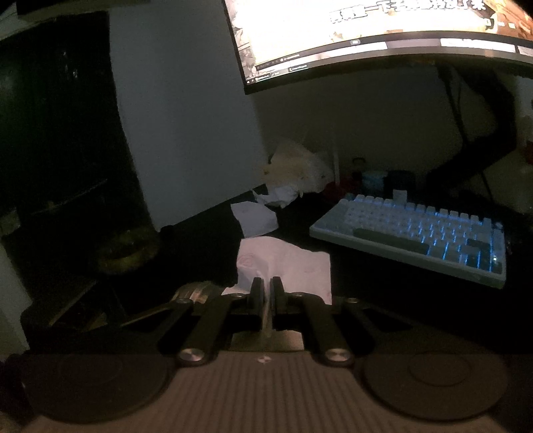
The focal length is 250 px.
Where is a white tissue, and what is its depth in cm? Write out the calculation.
Location: (256, 220)
Edges: (238, 221), (275, 214)
Size in the image = sqrt((275 - 238)**2 + (221 - 214)**2) = 38 px
Real size ~ 6.7 cm
Distance = focal length * real size / size in the image = 250 * 6.7 / 38 = 44.1 cm
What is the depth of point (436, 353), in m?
0.05
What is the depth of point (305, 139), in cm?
67.0
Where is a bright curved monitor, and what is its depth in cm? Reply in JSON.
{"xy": [280, 38], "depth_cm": 30.5}
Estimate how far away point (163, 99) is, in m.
1.00
